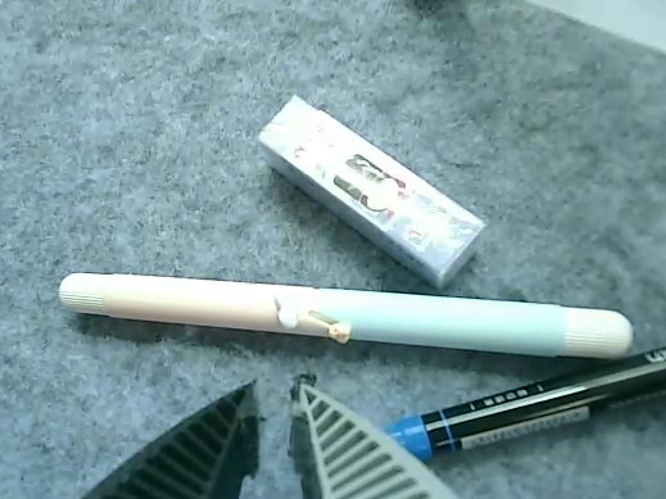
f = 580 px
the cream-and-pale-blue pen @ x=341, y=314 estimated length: 15 cm.
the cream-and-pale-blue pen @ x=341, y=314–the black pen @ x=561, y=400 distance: 5 cm.
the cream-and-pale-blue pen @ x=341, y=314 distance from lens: 15 cm.
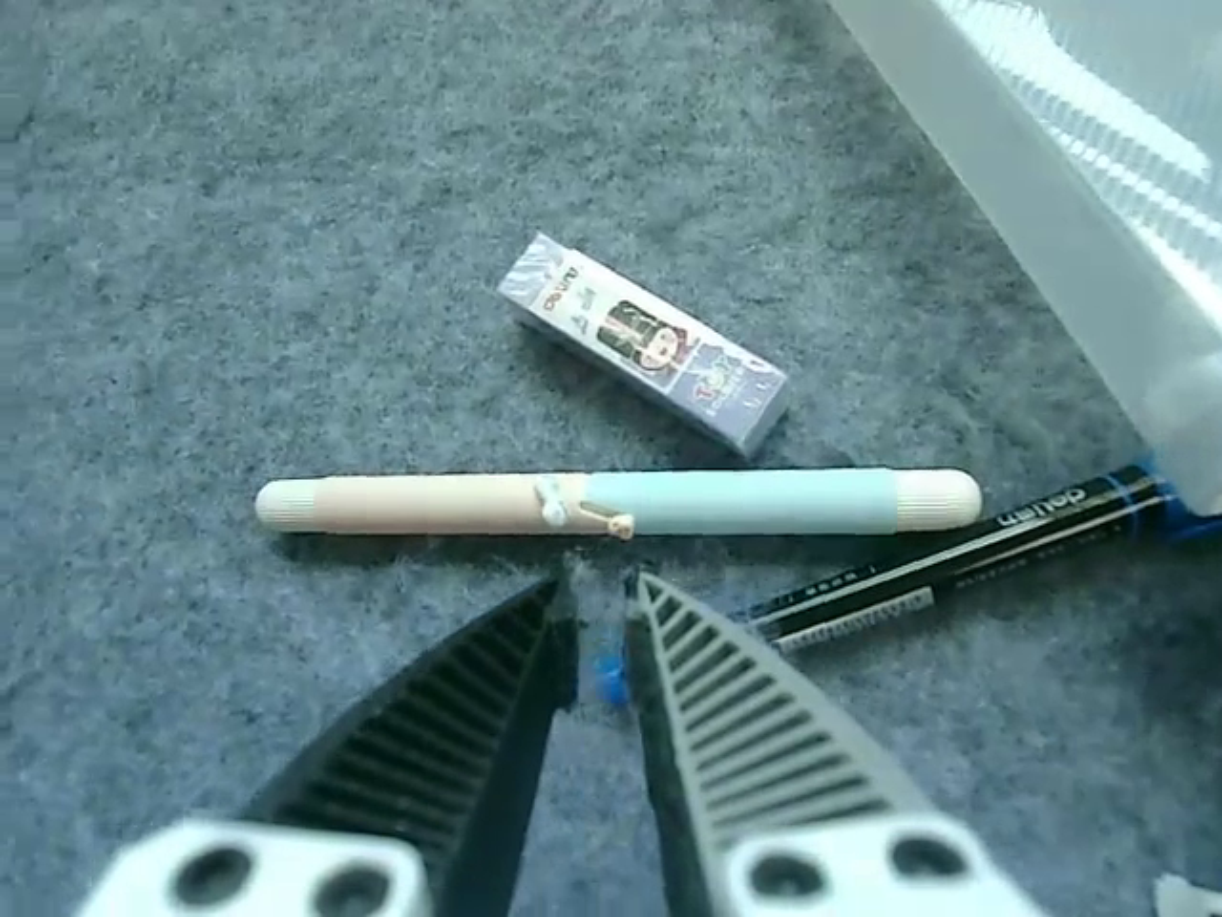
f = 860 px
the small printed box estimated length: 6 cm.
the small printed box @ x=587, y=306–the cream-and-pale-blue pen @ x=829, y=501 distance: 6 cm.
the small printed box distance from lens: 18 cm.
